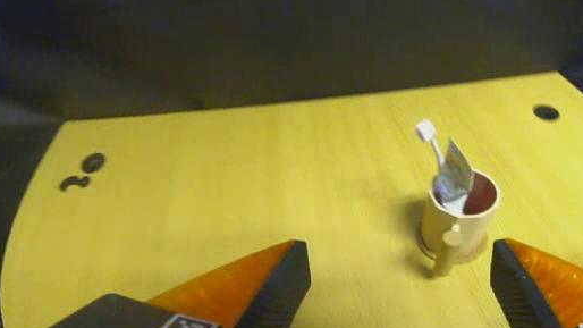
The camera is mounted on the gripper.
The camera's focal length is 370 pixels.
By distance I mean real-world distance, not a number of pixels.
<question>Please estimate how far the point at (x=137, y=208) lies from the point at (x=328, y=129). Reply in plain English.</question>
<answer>A string stretched from the point at (x=137, y=208) to the point at (x=328, y=129) would measure 13.5 inches.</answer>
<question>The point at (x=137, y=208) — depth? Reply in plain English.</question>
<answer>As far as I can tell, the point at (x=137, y=208) is 20.3 inches from the camera.</answer>
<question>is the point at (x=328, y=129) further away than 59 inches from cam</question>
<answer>no</answer>
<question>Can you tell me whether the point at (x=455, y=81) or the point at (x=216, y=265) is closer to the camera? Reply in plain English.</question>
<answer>Of the point at (x=455, y=81) and the point at (x=216, y=265), the one in front from the camera's view is the point at (x=216, y=265).</answer>
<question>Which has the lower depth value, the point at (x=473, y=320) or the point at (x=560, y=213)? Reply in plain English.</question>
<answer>When the point at (x=473, y=320) and the point at (x=560, y=213) are compared by distance to the camera, the closer is the point at (x=473, y=320).</answer>
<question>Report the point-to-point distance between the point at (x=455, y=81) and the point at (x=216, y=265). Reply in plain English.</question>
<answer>The actual distance between the point at (x=455, y=81) and the point at (x=216, y=265) is close to 21.6 inches.</answer>
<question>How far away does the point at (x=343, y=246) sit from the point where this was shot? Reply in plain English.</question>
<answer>The distance from the camera to the point at (x=343, y=246) is 17.3 inches.</answer>
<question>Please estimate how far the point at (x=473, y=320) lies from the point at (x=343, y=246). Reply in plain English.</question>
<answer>Straight-line distance, the point at (x=473, y=320) to the point at (x=343, y=246): 7.3 inches.</answer>
